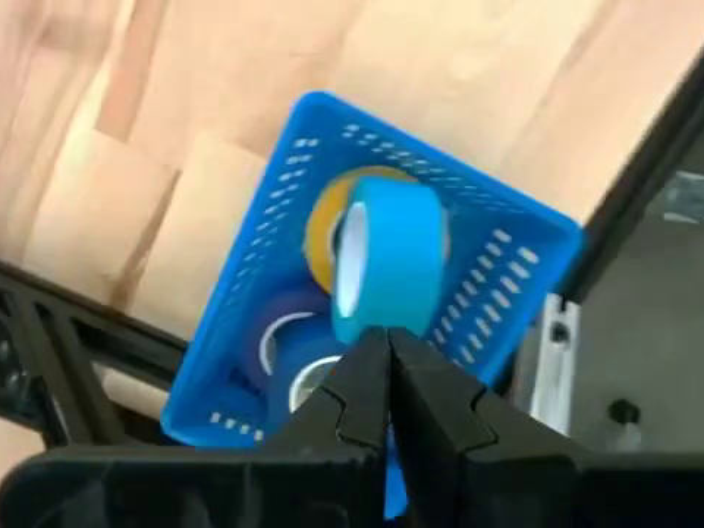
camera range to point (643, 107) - 217 mm
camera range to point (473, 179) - 170 mm
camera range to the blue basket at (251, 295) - 219 mm
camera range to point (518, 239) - 201 mm
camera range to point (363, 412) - 66 mm
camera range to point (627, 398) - 1170 mm
